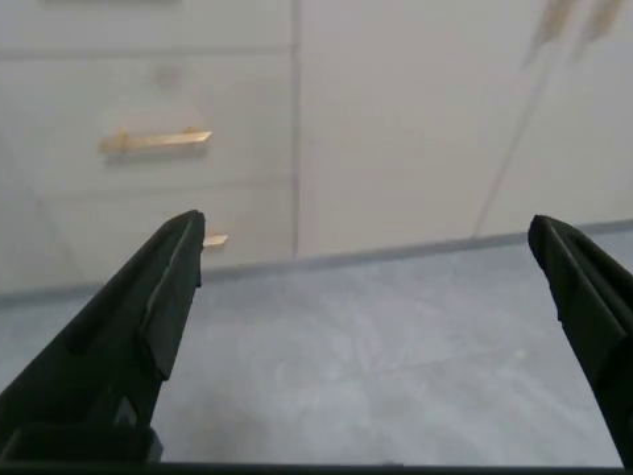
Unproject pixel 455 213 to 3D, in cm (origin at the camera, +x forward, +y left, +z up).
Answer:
(101.2, -33.2, 5.9)

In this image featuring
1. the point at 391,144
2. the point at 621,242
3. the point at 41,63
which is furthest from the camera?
the point at 621,242

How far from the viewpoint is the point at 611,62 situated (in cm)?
75.7

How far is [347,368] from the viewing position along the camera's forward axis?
2.883ft

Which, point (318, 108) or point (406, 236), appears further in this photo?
point (406, 236)

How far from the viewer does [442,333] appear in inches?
36.54

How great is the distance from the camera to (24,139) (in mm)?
654

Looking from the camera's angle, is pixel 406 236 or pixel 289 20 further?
pixel 406 236

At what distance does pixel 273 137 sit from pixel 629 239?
1068 mm

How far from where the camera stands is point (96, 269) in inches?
35.97

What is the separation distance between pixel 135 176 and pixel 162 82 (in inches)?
7.13

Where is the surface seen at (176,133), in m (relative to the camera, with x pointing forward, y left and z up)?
(0.699, 0.223, 0.166)

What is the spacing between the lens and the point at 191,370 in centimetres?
85.8

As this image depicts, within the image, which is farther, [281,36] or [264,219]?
[264,219]

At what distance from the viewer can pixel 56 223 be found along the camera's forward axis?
2.613ft

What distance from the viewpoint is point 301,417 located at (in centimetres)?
82.0

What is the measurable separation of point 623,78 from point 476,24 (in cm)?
35.6

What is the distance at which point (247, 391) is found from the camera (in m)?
0.841

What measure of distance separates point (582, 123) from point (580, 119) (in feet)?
0.058

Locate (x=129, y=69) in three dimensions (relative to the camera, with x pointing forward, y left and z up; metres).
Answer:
(0.612, 0.259, 0.235)

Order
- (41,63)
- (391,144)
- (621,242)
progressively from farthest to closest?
(621,242) > (391,144) > (41,63)

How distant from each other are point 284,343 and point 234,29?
594 millimetres

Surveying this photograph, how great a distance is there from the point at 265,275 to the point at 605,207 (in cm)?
93.0
